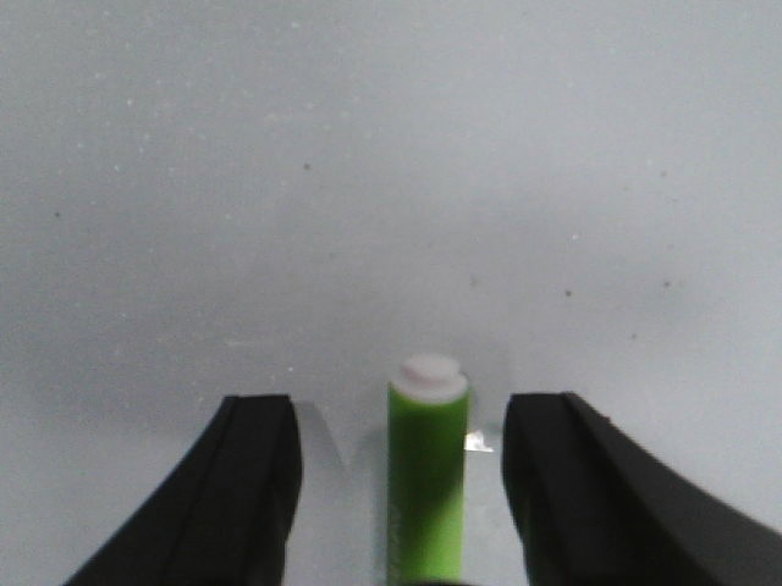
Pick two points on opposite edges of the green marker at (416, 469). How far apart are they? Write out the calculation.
Actual size ≈ 1.4 cm
Edge pixels: (389, 469), (462, 470)
Size in the image = √((462 - 389)² + (470 - 469)²) = 73 px
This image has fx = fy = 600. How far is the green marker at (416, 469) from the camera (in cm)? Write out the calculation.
Distance from the camera = focal length × actual size / size in the image = 600 × 1.4 / 73 = 11.5 cm
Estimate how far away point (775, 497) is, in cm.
13.8
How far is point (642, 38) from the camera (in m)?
0.117
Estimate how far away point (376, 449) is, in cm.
13.2
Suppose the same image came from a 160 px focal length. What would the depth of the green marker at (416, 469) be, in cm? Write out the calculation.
Distance from the camera = focal length × actual size / size in the image = 160 × 1.4 / 73 = 3.1 cm
